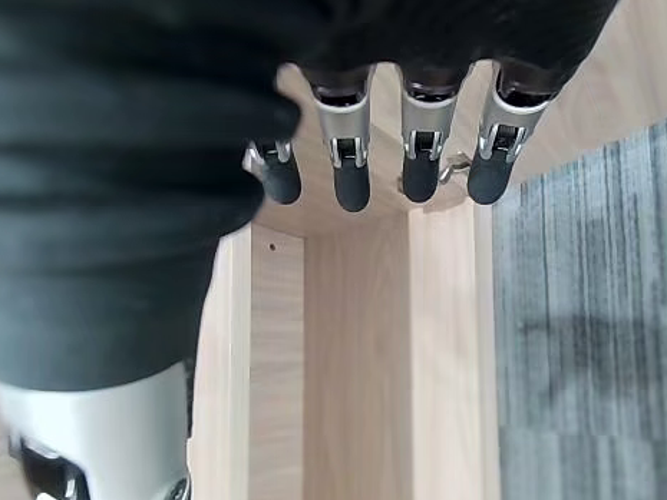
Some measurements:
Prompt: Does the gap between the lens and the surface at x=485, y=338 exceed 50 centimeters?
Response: yep

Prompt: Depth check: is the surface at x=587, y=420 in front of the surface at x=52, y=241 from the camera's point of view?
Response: nope

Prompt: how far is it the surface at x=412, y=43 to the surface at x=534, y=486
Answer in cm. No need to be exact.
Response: 67 centimeters

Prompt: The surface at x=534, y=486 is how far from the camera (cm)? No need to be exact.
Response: 58 centimeters

